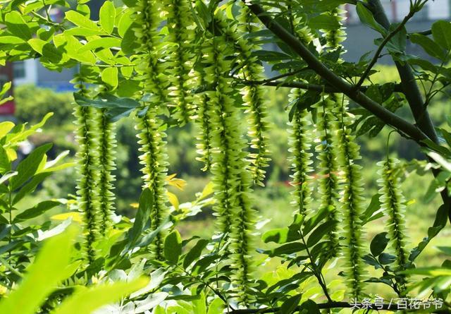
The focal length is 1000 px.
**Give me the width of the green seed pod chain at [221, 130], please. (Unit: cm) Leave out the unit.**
3.3

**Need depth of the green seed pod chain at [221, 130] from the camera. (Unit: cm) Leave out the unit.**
130.7

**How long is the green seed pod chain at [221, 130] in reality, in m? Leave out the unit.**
0.260

